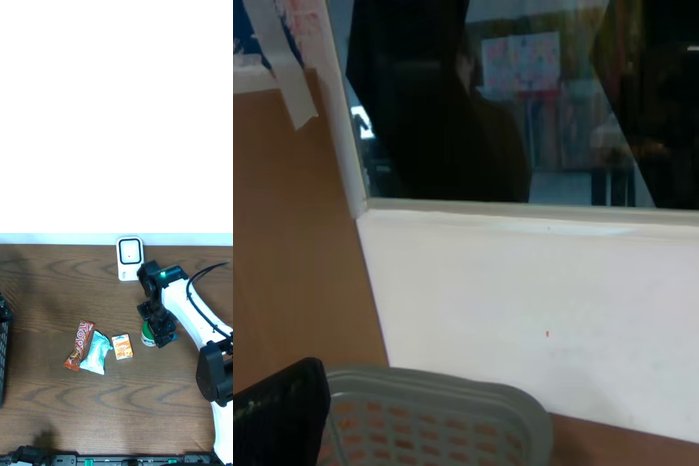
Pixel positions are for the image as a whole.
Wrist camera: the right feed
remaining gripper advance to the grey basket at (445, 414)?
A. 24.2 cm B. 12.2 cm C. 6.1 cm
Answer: A
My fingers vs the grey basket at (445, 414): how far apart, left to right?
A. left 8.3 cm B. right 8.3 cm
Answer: A
